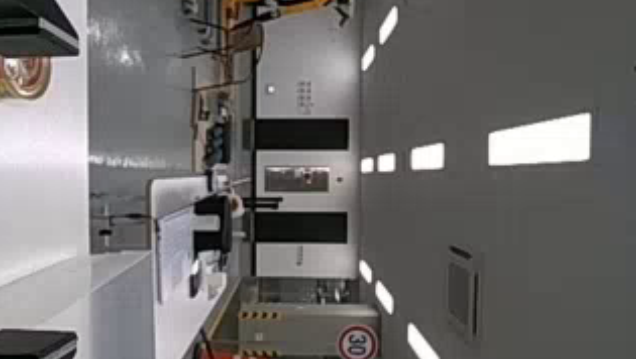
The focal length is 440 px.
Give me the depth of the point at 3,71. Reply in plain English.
Maybe 0.38 meters.

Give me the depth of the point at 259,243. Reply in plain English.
Maybe 8.48 meters.

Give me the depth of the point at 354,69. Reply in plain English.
Maybe 9.26 meters.

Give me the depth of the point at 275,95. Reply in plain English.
Maybe 8.67 meters.

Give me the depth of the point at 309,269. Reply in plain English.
Maybe 8.94 meters.

